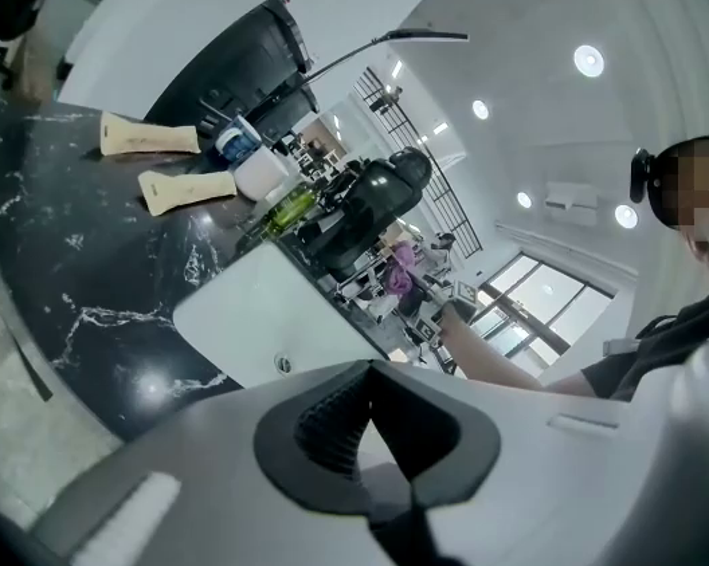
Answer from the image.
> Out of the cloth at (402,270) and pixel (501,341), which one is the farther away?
Pixel (501,341).
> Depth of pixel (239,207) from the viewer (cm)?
Approximately 33 cm.
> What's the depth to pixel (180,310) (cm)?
Approximately 15 cm.
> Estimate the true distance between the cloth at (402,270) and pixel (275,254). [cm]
Approximately 28 cm.
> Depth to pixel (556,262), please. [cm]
Approximately 412 cm.
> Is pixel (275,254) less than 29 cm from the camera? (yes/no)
No.
